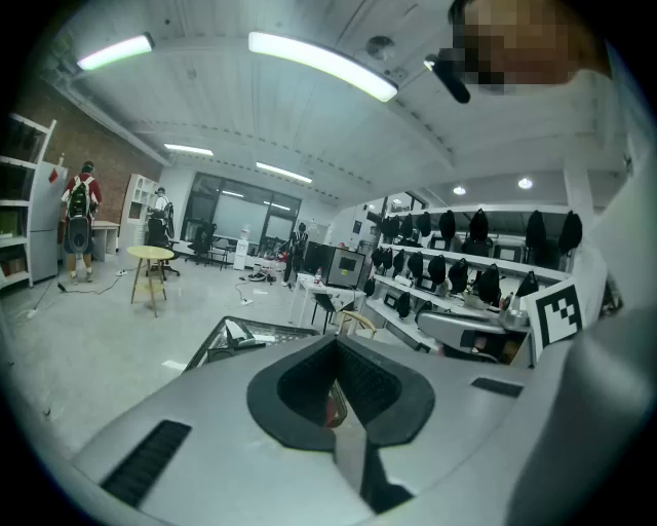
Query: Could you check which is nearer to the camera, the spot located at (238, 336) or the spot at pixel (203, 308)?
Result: the spot located at (238, 336)
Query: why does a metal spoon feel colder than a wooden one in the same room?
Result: metal conducts heat away from your hand faster than wood does.
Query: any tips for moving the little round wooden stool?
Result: lift it by the seat with a steady grip and watch out for the cables on the floor.
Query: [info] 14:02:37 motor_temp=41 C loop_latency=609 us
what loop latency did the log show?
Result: the log showed a loop latency of 609 us.
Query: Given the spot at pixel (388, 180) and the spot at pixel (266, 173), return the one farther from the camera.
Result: the spot at pixel (266, 173)
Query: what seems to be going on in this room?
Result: a few people with gear on their backs seem to be working or getting set up in a big workshop-like room.
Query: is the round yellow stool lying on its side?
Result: no, it's upright
